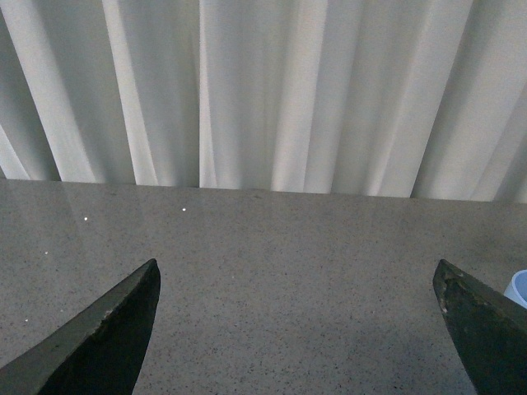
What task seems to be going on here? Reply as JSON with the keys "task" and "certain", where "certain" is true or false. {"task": "possibly moving a gripper over a table to handle an object", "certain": false}
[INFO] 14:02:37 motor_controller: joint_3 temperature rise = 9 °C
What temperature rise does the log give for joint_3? The log gives a temperature rise of 9 °C for joint_3.
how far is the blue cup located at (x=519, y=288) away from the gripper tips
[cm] 37.1 centimetres
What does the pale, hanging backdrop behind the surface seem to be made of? Fabric, like a curtain
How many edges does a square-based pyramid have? Eight edges
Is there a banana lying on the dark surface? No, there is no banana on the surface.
